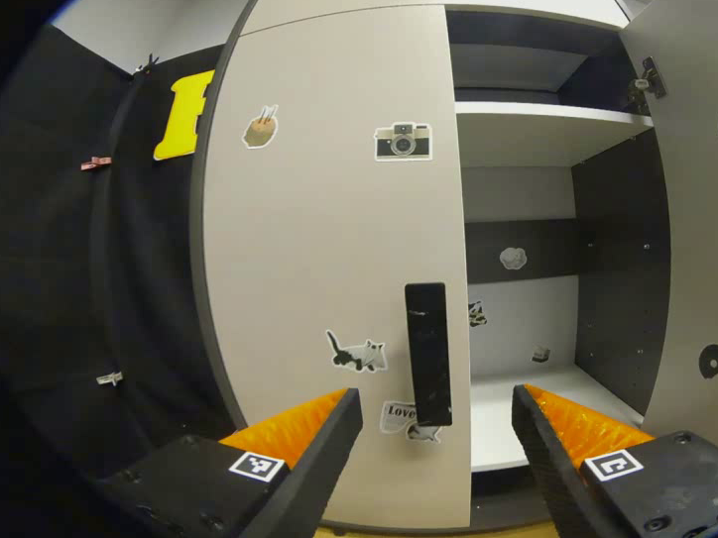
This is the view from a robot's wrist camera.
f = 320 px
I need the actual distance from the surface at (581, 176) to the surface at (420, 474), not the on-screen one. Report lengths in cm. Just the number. 56.8
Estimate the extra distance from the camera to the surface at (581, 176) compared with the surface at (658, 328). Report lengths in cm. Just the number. 17.7
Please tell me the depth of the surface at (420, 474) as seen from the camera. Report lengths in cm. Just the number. 28.5
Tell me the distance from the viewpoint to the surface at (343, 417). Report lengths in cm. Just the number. 13.1
